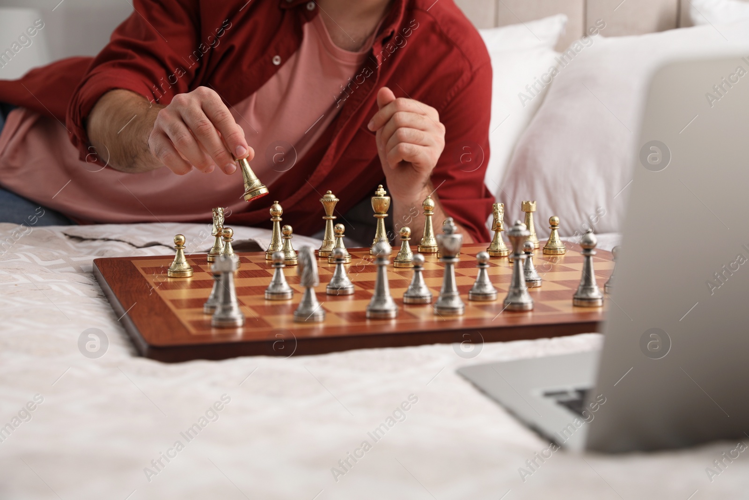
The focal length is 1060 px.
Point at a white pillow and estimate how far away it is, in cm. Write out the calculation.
Position in the image: (513, 76)
Endpoints: (489, 190), (531, 22)
Apparent size = √((531 − 489)² + (190 − 22)²) = 173 px
Actual size ≈ 28.8 cm
Distance = focal length × actual size ÷ apparent size = 1060 × 28.8 ÷ 173 = 176.5 cm
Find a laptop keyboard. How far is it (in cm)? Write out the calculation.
Position in the image: (570, 399)
Endpoints: (544, 394), (584, 401)
Apparent size = √((584 − 544)² + (401 − 394)²) = 41 px
Actual size ≈ 2.7 cm
Distance = focal length × actual size ÷ apparent size = 1060 × 2.7 ÷ 41 = 69.8 cm
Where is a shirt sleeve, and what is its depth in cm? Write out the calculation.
Position in the image: (467, 154)
Endpoints: (473, 238), (478, 67)
Apparent size = √((478 − 473)² + (238 − 67)²) = 171 px
Actual size ≈ 24.3 cm
Distance = focal length × actual size ÷ apparent size = 1060 × 24.3 ÷ 171 = 150.6 cm
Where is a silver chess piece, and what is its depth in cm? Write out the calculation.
Position in the image: (449, 278)
Endpoints: (449, 217), (449, 313)
Apparent size = 313 − 217 = 96 px
Actual size ≈ 7.8 cm
Distance = focal length × actual size ÷ apparent size = 1060 × 7.8 ÷ 96 = 86.1 cm
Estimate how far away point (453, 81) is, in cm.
150.5
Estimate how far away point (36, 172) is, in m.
1.521
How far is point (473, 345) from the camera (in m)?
0.799
